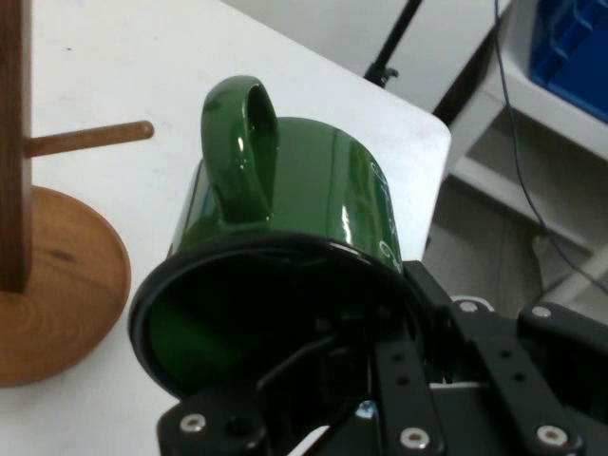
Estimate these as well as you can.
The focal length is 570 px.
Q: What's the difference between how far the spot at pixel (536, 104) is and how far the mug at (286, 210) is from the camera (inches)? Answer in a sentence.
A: Measured from the camera, the spot at pixel (536, 104) sits behind the mug at (286, 210) by 34.7 in.
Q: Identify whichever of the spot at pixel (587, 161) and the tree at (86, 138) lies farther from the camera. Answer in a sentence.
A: Between the spot at pixel (587, 161) and the tree at (86, 138), the one lying at greater depth is the spot at pixel (587, 161).
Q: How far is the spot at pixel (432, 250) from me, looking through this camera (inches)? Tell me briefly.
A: The spot at pixel (432, 250) sits 56.0 in from the camera.
